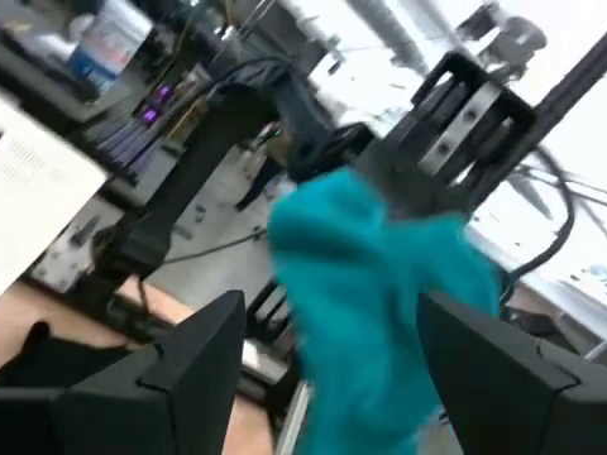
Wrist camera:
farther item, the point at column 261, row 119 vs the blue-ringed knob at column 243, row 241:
can't see any blue-ringed knob
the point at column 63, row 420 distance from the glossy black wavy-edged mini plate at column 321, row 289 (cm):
not in this picture
teal cloth in view:
Y
